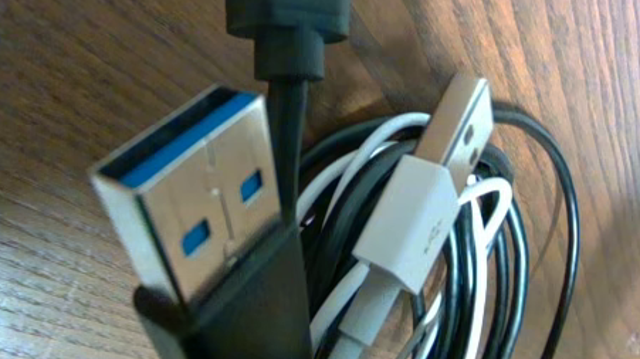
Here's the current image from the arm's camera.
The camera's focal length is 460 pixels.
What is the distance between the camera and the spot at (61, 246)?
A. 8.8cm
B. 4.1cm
A. 8.8cm
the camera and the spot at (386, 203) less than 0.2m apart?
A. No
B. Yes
B. Yes
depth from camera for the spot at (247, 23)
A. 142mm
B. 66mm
B. 66mm
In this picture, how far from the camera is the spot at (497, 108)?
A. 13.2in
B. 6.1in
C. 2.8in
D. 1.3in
B. 6.1in
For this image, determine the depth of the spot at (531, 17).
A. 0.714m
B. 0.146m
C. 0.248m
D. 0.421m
B. 0.146m
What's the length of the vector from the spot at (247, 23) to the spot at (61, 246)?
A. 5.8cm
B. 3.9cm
A. 5.8cm
